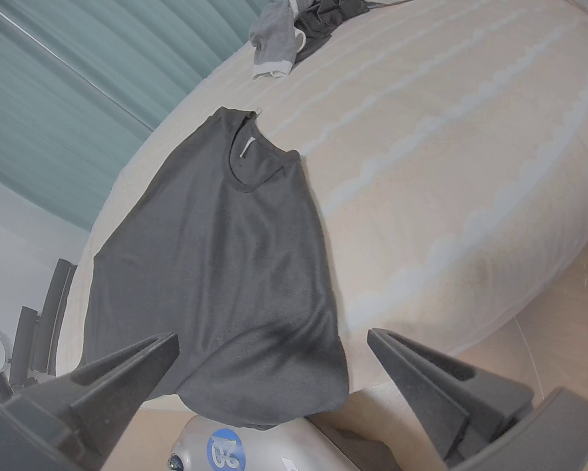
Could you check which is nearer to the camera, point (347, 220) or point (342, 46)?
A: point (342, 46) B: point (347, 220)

B: point (347, 220)

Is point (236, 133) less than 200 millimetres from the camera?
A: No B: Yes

A: No

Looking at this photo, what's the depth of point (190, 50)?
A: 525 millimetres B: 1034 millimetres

B: 1034 millimetres

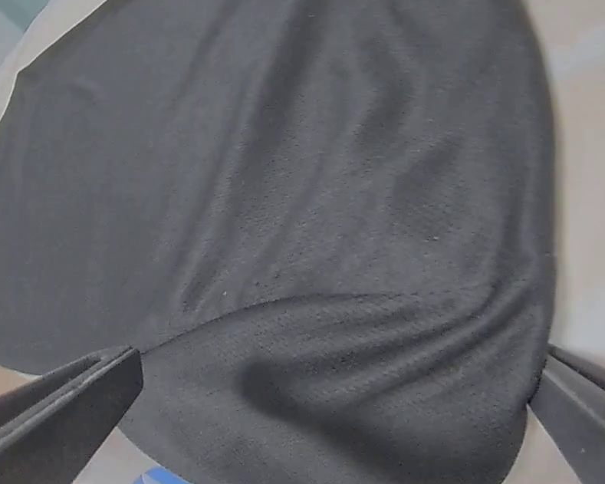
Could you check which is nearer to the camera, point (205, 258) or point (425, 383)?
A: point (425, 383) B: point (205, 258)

A: point (425, 383)

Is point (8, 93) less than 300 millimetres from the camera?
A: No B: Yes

A: No

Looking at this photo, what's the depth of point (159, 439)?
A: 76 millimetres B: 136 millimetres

B: 136 millimetres

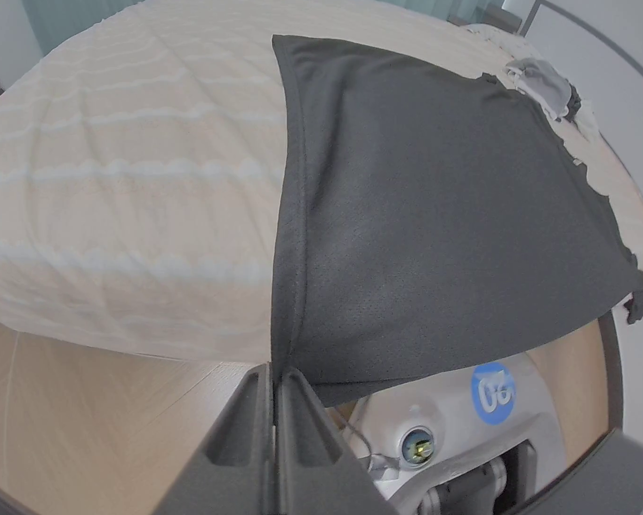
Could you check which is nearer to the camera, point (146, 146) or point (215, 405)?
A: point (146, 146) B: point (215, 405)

A: point (146, 146)

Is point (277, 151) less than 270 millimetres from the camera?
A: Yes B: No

A: Yes

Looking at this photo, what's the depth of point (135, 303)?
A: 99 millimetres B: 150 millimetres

B: 150 millimetres

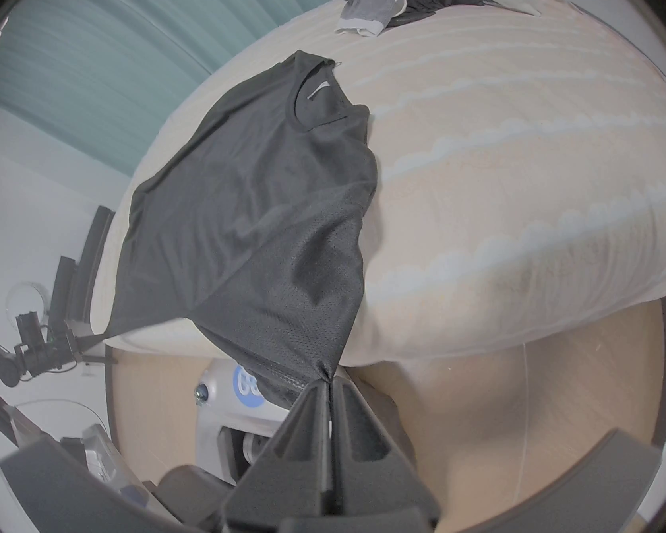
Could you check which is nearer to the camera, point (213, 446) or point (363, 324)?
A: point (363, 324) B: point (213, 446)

A: point (363, 324)

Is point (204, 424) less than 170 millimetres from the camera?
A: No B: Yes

A: No

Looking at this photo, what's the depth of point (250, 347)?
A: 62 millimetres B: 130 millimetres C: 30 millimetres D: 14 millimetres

B: 130 millimetres

